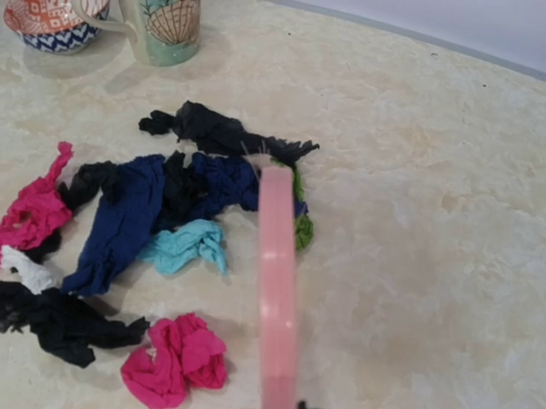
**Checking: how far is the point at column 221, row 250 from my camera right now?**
about 32.1 cm

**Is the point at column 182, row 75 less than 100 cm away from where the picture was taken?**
yes

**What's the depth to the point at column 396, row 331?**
about 31.6 cm

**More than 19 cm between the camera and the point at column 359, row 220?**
yes

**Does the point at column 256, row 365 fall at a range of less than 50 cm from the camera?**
yes

